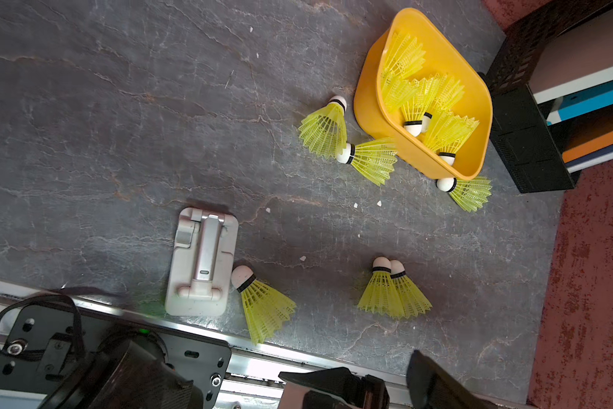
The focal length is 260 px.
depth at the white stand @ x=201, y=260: 27 centimeters
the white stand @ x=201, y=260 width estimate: 7 centimeters
